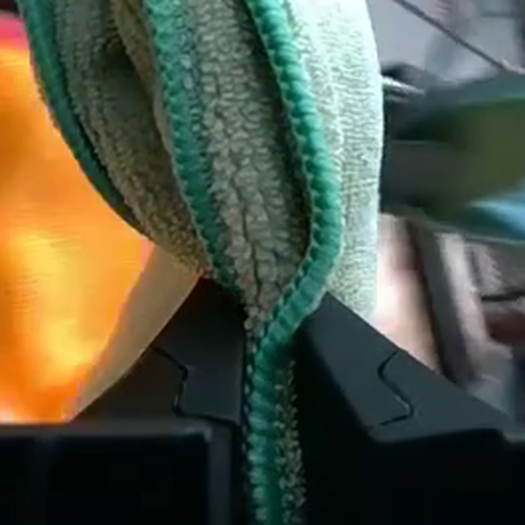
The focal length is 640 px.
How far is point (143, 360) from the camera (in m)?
0.071
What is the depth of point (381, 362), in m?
0.070
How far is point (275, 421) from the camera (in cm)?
8.1
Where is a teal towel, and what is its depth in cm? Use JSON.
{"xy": [206, 58], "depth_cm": 8.5}
